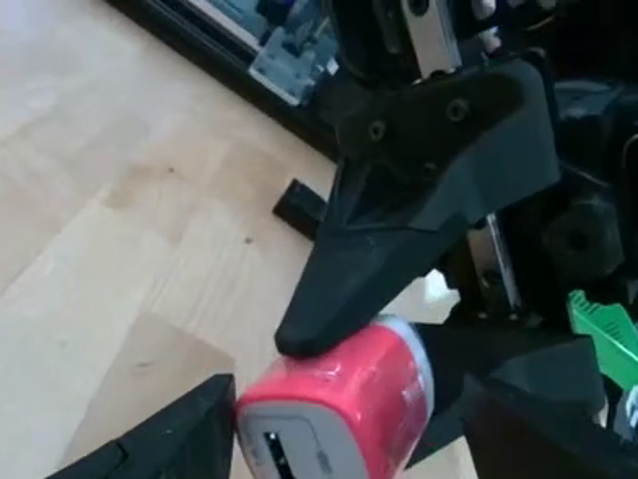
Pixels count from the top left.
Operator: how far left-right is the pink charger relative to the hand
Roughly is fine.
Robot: Left 4 millimeters
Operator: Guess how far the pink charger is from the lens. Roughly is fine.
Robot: 92 millimeters
